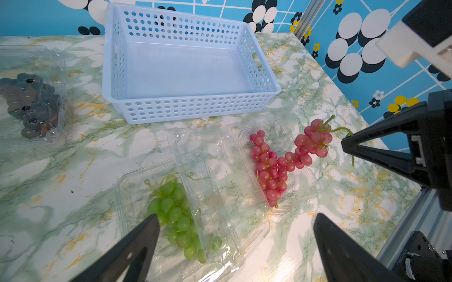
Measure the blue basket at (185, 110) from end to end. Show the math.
Actual size ≈ 34.7 cm
Edge pixels: (103, 62), (272, 71)
Apparent size = √((272 − 103)² + (71 − 62)²) = 169 px
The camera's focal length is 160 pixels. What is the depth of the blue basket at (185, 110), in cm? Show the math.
Depth = focal length × actual size / apparent size = 160 × 34.7 / 169 = 32.9 cm
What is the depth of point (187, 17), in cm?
40.6
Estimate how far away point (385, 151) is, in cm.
17.3
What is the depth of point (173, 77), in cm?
40.1
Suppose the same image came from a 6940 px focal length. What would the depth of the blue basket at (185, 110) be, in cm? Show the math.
Depth = focal length × actual size / apparent size = 6940 × 34.7 / 169 = 1425.0 cm
